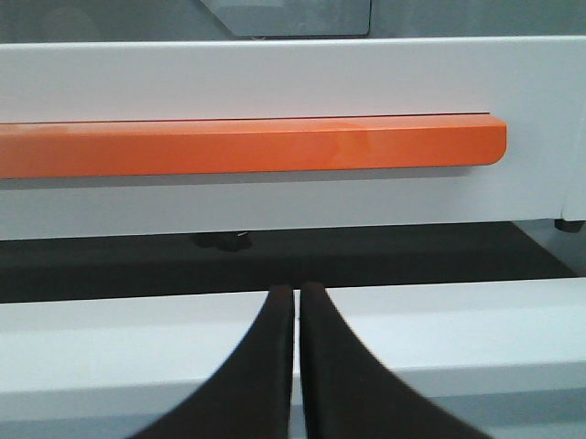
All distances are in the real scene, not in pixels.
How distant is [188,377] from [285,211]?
0.313 ft

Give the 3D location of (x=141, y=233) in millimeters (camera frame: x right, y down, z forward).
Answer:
(-82, 16, 247)

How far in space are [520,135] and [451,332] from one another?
11.1cm

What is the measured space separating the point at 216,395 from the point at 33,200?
205 mm

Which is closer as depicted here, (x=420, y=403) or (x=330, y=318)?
(x=420, y=403)

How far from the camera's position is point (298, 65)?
222 millimetres

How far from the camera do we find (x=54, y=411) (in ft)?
0.722

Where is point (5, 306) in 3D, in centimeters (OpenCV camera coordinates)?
(-16.5, 5.9, 26.2)

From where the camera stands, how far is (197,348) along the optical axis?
232mm

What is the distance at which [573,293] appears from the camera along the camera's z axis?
272 millimetres

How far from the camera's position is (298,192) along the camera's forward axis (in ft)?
0.787

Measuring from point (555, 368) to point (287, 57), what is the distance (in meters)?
0.199

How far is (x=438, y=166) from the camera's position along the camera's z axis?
241mm

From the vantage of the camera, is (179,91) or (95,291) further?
(95,291)

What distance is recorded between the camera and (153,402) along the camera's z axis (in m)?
0.222

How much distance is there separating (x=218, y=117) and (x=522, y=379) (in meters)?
0.200

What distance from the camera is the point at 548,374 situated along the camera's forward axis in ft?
0.728

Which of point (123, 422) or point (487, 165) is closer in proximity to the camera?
point (123, 422)

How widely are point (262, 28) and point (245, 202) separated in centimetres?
74.1

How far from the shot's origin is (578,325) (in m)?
0.249

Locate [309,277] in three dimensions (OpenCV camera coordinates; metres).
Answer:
(0.012, 0.053, 0.328)

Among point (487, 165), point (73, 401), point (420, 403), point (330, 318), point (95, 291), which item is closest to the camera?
point (420, 403)

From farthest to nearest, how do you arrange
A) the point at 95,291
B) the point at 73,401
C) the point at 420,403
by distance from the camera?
1. the point at 95,291
2. the point at 73,401
3. the point at 420,403
